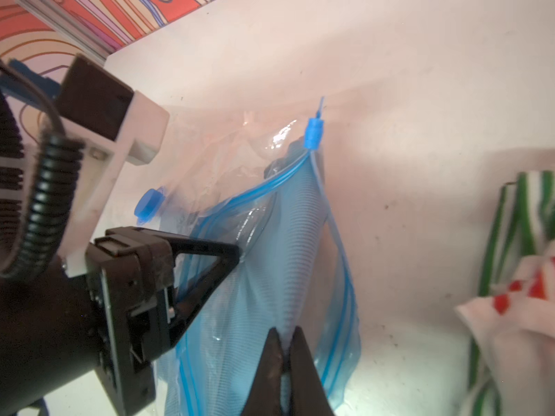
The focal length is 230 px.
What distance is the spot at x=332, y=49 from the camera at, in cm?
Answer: 23.6 centimetres
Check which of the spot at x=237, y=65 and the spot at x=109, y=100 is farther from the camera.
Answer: The spot at x=237, y=65
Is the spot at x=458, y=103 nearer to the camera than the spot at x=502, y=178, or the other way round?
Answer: The spot at x=502, y=178
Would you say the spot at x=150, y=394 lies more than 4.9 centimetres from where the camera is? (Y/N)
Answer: Y
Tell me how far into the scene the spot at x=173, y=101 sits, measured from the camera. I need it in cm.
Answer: 36.0 centimetres
